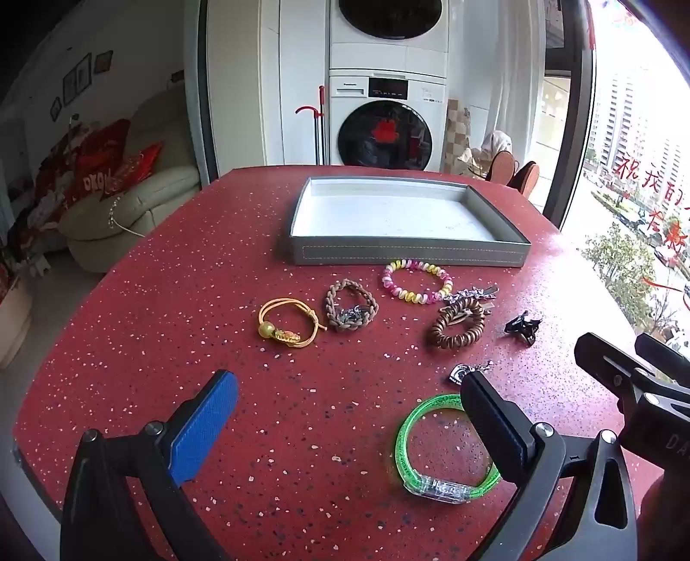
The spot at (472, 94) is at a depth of 41in.
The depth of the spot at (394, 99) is 41in.
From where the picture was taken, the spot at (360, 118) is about 45in away.
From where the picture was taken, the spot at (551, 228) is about 16in away.
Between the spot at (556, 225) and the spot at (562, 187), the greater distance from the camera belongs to the spot at (556, 225).
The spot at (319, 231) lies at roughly 13in from the camera.
